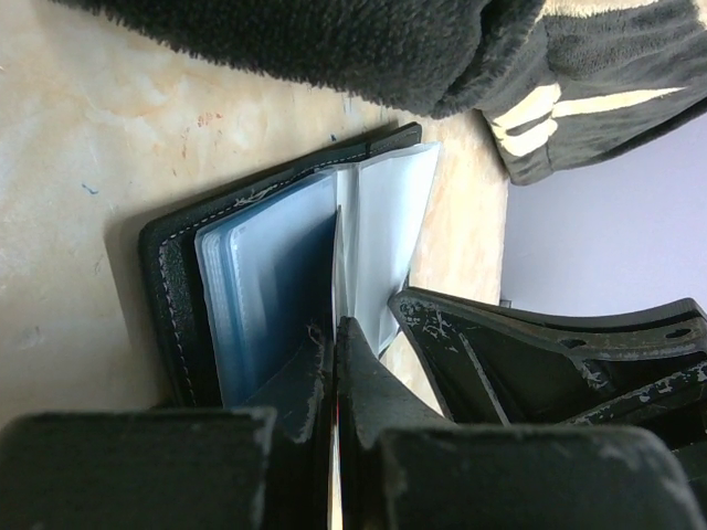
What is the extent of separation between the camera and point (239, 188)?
119 millimetres

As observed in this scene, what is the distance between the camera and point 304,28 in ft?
0.23

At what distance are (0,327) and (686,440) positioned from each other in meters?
0.19

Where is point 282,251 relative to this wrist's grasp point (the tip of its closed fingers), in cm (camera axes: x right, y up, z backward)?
(-1.4, 2.3, 1.8)

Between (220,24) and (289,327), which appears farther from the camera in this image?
(289,327)

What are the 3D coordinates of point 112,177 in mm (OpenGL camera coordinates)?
(-46, 17, -89)

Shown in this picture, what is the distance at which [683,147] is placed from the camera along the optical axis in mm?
515

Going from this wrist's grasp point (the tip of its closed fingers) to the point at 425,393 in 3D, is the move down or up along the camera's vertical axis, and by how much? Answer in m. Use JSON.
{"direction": "down", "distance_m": 0.067}

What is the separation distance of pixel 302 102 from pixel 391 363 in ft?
0.51

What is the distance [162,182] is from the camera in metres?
0.10

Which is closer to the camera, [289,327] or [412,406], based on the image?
[412,406]

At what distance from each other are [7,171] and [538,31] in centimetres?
16.0

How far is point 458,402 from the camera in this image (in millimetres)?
214

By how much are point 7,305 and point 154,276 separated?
0.03 m

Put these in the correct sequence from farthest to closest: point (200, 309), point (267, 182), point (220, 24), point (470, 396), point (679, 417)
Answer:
point (470, 396) → point (679, 417) → point (267, 182) → point (200, 309) → point (220, 24)

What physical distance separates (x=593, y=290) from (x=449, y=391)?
487 millimetres

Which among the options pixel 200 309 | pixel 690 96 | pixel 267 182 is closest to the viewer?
pixel 200 309

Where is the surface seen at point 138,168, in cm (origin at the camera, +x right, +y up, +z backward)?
(-4.3, 2.0, -9.4)

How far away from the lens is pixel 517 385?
19.7 centimetres

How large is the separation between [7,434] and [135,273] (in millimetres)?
69

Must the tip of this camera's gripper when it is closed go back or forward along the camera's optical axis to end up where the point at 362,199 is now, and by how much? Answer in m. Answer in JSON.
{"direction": "forward", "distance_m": 0.027}

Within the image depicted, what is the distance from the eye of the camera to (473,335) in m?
0.21

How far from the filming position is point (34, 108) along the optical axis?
75 mm

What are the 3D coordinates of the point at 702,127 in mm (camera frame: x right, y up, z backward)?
(360, 142, -501)

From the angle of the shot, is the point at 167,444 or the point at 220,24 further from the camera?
the point at 220,24

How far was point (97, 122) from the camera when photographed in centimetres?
8.5

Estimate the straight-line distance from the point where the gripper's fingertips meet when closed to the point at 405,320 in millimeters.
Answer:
80
